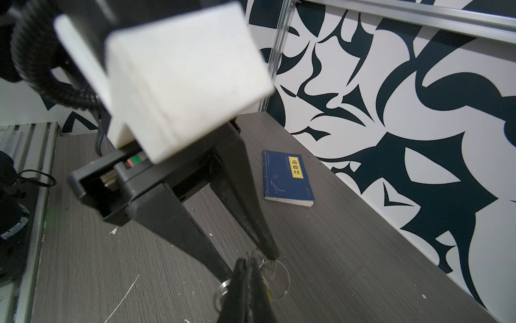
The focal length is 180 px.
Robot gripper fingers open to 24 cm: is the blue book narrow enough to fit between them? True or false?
true
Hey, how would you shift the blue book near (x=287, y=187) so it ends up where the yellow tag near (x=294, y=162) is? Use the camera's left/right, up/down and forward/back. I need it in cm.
right by 4.1 cm, up by 6.5 cm and forward by 8.2 cm
